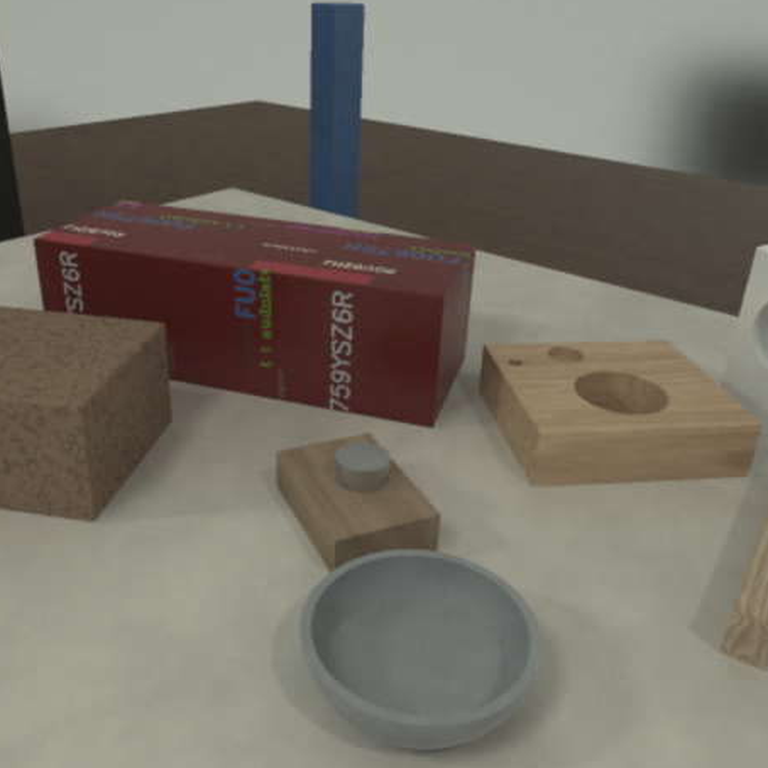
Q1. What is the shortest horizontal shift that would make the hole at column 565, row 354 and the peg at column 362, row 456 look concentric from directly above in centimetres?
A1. 15

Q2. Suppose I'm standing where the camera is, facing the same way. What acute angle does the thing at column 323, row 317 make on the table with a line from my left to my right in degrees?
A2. 16

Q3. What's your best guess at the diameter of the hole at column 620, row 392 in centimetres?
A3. 4

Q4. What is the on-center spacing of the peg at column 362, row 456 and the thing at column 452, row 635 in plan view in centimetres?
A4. 9

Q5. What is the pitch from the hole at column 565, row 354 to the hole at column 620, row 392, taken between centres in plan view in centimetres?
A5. 4

